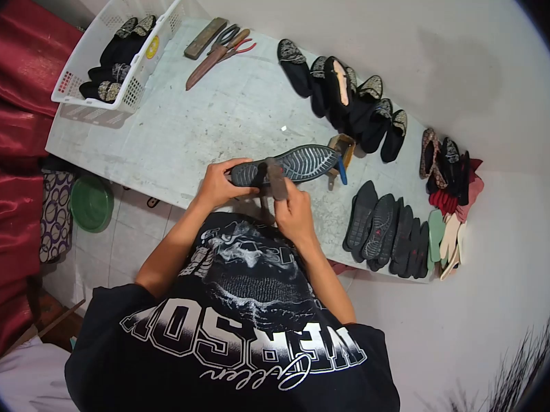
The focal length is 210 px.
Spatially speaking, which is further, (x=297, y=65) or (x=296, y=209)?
(x=297, y=65)

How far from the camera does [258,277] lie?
0.31 meters

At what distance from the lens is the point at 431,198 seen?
78.7 cm

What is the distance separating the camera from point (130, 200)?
1260 millimetres

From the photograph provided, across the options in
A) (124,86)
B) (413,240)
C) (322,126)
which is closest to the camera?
(124,86)

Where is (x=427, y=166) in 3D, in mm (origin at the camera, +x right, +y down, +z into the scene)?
(646, -163, 710)

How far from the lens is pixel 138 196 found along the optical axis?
1.27 m

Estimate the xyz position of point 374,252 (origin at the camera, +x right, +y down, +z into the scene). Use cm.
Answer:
(35.9, 16.8, 68.7)

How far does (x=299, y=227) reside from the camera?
14.88 inches

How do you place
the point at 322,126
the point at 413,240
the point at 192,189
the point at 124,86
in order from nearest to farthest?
the point at 124,86, the point at 192,189, the point at 322,126, the point at 413,240

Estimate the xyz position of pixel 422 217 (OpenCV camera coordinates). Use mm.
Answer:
(664, 55, 780)

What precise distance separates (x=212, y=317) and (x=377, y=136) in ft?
2.39

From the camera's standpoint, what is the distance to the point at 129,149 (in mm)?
554

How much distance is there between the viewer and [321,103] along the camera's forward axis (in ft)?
2.08

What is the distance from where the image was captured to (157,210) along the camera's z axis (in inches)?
50.83

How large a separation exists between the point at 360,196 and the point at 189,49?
2.577 ft

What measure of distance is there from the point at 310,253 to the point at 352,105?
1.604ft

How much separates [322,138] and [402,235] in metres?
0.50

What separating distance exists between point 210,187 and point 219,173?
0.120 ft

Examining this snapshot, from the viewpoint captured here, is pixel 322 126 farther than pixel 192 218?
Yes

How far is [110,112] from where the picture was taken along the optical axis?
525 mm

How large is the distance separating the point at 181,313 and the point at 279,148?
22.00 inches

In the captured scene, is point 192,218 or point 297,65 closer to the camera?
point 192,218
